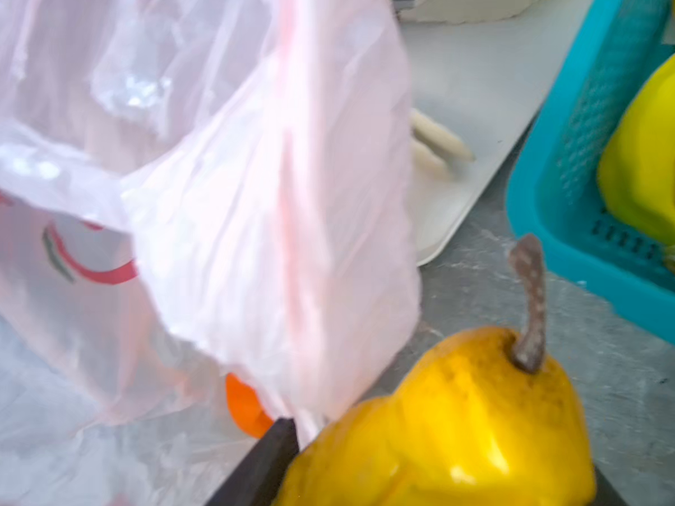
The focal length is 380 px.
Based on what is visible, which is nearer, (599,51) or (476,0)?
(599,51)

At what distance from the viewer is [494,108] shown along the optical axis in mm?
274

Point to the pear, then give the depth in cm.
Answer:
(456, 442), 5.7 cm

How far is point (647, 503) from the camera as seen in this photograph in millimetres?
204

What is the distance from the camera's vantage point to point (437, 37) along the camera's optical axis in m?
0.308

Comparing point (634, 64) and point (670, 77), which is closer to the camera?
point (670, 77)

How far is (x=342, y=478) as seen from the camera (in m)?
0.067

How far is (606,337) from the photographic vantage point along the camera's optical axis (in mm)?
224

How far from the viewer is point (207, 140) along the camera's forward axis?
0.068m

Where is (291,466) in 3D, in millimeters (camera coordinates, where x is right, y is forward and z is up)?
(-7, 76, -37)

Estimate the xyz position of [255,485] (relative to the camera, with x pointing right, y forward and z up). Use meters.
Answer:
(-0.012, 0.069, -0.036)

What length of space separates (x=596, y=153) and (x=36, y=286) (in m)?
0.326

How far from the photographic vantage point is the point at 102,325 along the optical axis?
0.246m

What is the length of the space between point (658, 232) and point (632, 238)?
34 millimetres

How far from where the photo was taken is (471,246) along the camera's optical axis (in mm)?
273

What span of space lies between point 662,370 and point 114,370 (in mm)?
331

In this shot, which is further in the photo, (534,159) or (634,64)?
(634,64)

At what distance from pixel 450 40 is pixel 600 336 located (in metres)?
0.250
